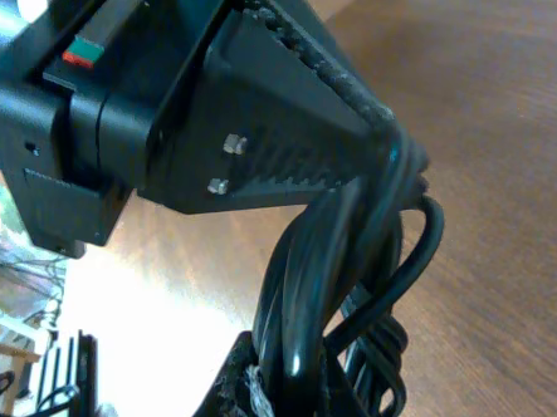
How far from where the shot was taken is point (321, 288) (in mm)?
85

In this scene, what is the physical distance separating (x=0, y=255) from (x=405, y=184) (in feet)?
8.539

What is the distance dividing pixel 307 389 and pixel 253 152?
0.061 metres

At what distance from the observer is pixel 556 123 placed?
329mm

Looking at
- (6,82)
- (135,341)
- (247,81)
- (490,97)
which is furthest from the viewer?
(135,341)

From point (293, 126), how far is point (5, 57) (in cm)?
5.9

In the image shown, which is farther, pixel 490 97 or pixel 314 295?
pixel 490 97

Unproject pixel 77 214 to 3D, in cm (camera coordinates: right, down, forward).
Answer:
(-4.3, 0.1, 8.9)

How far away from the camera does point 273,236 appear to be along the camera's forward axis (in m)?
0.433

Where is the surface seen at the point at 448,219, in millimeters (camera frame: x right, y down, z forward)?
(138, 9, 327)

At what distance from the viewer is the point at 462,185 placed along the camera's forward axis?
13.45 inches

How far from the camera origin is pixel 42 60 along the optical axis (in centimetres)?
7.1

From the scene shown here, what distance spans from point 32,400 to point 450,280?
0.432 meters

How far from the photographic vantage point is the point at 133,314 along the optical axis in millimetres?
479

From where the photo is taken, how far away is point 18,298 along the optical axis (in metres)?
2.277

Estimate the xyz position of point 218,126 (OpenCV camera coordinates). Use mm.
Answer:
(-14, -20, 98)

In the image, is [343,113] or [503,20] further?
[503,20]

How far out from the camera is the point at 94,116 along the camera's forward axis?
0.070 meters

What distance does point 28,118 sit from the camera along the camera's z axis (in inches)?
2.63

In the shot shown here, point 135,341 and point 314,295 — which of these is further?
point 135,341

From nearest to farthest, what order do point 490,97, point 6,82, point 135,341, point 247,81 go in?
point 6,82 < point 247,81 < point 490,97 < point 135,341

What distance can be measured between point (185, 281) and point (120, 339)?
97mm

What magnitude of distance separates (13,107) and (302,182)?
7.5 centimetres
